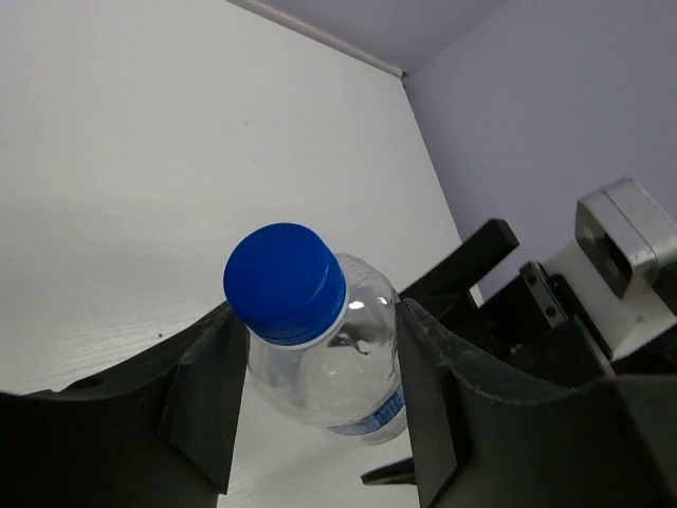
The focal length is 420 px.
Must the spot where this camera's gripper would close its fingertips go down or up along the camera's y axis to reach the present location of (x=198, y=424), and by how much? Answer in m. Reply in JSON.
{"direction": "down", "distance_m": 0.020}

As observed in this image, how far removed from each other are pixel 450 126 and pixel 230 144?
0.546 m

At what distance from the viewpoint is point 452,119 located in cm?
85.4

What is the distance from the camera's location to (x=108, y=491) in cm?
6.0

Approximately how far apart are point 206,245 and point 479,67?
67.9cm

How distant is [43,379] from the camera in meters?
0.275

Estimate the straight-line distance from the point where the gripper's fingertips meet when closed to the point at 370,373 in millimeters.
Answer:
30

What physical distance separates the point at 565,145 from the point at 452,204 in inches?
9.20

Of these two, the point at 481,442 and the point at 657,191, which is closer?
the point at 481,442

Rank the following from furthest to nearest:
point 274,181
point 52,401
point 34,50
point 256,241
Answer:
point 274,181, point 34,50, point 256,241, point 52,401

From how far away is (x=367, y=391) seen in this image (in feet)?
0.498

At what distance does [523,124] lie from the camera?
0.763 meters

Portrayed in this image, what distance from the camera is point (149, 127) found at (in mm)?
401

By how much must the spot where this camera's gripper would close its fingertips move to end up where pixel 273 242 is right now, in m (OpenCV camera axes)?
(-0.014, -0.021, -0.031)

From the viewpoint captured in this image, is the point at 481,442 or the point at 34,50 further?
the point at 34,50

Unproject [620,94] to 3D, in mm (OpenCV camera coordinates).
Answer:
(450, -267, 661)

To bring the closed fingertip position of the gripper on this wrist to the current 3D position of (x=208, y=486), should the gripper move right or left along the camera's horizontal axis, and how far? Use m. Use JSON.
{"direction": "left", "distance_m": 0.026}

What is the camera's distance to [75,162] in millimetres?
339

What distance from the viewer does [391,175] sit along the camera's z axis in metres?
0.699

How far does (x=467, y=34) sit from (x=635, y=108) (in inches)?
13.68

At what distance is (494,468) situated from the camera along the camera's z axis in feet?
0.204

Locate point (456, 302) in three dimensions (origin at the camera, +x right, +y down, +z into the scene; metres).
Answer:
(0.071, 0.026, 0.255)

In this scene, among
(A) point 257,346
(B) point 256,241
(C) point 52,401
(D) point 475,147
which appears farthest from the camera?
(D) point 475,147

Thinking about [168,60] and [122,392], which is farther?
[168,60]

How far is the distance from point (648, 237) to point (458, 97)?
2.493ft

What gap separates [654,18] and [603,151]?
0.659 feet

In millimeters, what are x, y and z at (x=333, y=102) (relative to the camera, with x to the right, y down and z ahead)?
(-12, -249, 651)
